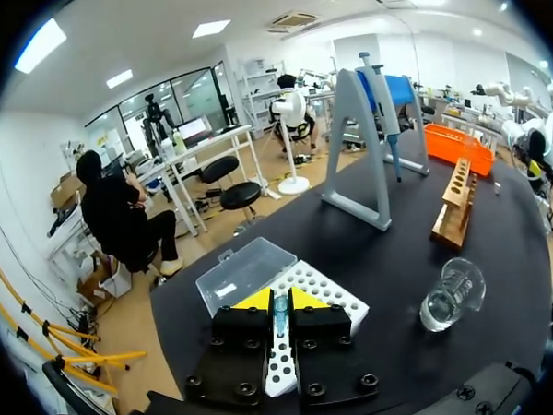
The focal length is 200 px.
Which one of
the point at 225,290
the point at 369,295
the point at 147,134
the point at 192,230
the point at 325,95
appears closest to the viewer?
the point at 369,295

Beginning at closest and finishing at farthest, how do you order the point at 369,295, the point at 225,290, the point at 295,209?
the point at 369,295
the point at 225,290
the point at 295,209

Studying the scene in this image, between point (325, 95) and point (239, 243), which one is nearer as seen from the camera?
point (239, 243)

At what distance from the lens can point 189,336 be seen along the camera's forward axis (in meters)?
0.230

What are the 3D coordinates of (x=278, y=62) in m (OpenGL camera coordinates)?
(0.044, 3.830, -4.115)

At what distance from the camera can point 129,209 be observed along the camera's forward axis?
39.08 inches

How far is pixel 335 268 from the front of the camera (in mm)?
285

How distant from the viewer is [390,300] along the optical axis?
0.707ft

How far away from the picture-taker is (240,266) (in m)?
0.303

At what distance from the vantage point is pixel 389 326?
186 millimetres

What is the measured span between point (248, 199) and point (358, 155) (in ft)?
5.769

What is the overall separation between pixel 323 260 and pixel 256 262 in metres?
0.108

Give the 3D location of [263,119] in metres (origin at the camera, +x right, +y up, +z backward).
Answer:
(-0.326, 2.130, -4.391)

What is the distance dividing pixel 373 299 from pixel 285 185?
1.859m

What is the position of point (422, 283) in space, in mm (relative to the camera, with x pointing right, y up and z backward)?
(217, -111, -215)

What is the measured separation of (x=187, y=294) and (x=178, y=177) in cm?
137.8

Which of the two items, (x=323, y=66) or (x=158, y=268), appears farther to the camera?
(x=323, y=66)

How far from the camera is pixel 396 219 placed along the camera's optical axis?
0.335 m

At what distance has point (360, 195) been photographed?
423 mm

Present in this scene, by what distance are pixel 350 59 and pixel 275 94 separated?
281.5 cm

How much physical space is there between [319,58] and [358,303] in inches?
256.92

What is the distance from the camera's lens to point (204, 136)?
5.545 ft

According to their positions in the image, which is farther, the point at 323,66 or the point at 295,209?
the point at 323,66
